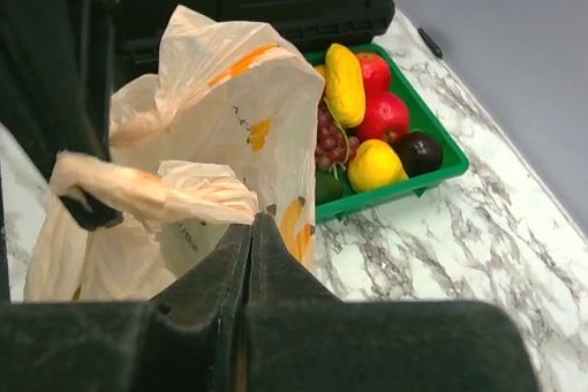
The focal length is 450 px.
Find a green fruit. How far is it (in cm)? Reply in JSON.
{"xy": [329, 188], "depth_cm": 53.2}
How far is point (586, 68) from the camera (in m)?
0.591
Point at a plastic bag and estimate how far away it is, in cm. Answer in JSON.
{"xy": [228, 105], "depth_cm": 20.5}
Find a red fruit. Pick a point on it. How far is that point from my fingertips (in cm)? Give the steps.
Where the fingertips would meet: pixel (255, 225), depth: about 14.9 cm
Red fruit: pixel (384, 122), depth: about 59.5 cm
Forward = object depth - fingertip depth = 59.5 - 14.9 = 44.6 cm
Right of the fingertips: about 15.1 cm
Down from the fingertips: about -7.5 cm
Distance = sqrt(forward^2 + right^2 + down^2) = sqrt(44.6^2 + 15.1^2 + (-7.5)^2) = 47.7 cm
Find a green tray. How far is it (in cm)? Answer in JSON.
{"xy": [354, 202], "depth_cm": 51.6}
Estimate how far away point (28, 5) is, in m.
0.110
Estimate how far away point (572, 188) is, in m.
0.644
